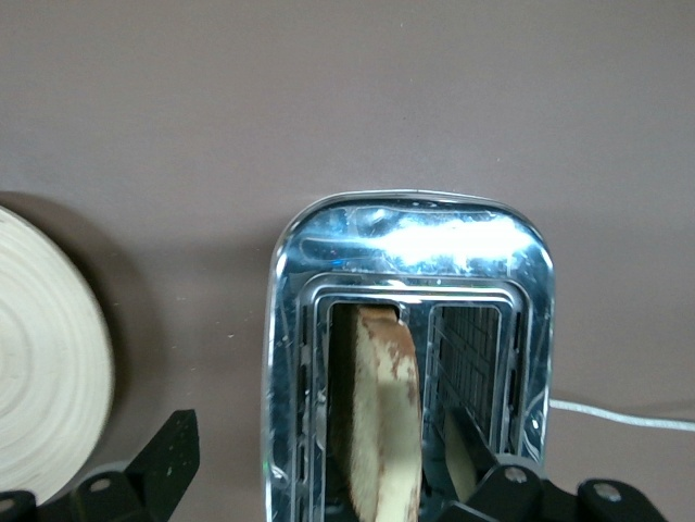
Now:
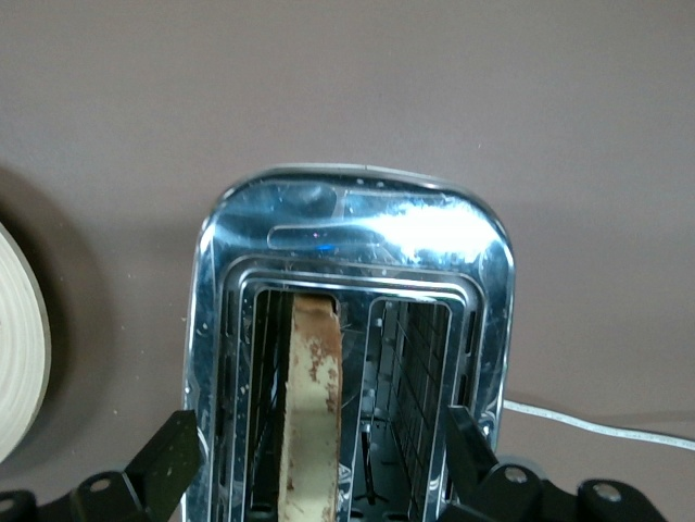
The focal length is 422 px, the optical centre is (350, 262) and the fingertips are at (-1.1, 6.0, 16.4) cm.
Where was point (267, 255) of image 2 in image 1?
[337, 272]
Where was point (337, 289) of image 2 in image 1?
[398, 299]
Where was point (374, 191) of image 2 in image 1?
[428, 211]
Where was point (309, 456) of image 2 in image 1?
[397, 443]
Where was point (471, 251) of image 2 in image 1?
[516, 259]
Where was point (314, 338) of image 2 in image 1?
[391, 342]
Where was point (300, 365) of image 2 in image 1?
[382, 367]
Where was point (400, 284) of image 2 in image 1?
[453, 291]
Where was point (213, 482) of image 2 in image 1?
[295, 478]
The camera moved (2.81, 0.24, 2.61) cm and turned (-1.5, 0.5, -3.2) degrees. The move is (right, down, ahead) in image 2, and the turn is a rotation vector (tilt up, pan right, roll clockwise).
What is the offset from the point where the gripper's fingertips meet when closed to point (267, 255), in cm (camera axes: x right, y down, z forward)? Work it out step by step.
Match in image 1: (337, 272)
Lens distortion: small
Corrected for the turn = (337, 272) rotated by (1.5, -0.5, 3.2) degrees = (333, 260)
Disparity in x = 333 - 267 = 66 px
Pixels from centre = 333 - 350 = -17 px
Depth = (focal length · move right - pixels from centre · move ahead) / disparity = (422 · 2.81 - (-17) · 2.61) / 66 = (1185.82 - (-44.37)) / 66 = 1230.19 / 66 = 18.6 cm
Right of the camera = (x - centre x) · depth / focal length = (267 - 350) · 18.6 / 422 = -3.7 cm
Down from the camera = (y - centre y) · depth / focal length = (255 - 262) · 18.6 / 422 = -0.3 cm
From the fingertips = (right, down, depth) - fingertips = (-3.7, -0.3, 18.6) - (-1.1, 6.0, 16.4) = (-2.6, -6.3, 2.2) cm
Would closing now pinch that exact spot? no
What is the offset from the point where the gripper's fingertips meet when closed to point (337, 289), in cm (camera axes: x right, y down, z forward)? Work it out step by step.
Match in image 1: (398, 299)
Lens distortion: small
Corrected for the turn = (398, 299) rotated by (1.5, -0.5, 3.2) degrees = (392, 290)
Disparity in x = 392 - 337 = 55 px
Pixels from centre = 392 - 350 = 42 px
Depth = (focal length · move right - pixels from centre · move ahead) / disparity = (422 · 2.81 - 42 · 2.61) / 55 = (1185.82 - 109.62) / 55 = 1076.2 / 55 = 19.6 cm
Right of the camera = (x - centre x) · depth / focal length = (337 - 350) · 19.6 / 422 = -0.6 cm
Down from the camera = (y - centre y) · depth / focal length = (289 - 262) · 19.6 / 422 = 1.3 cm
From the fingertips = (right, down, depth) - fingertips = (-0.6, 1.3, 19.6) - (-1.1, 6.0, 16.4) = (0.5, -4.7, 3.2) cm
Would closing now pinch that exact spot? no
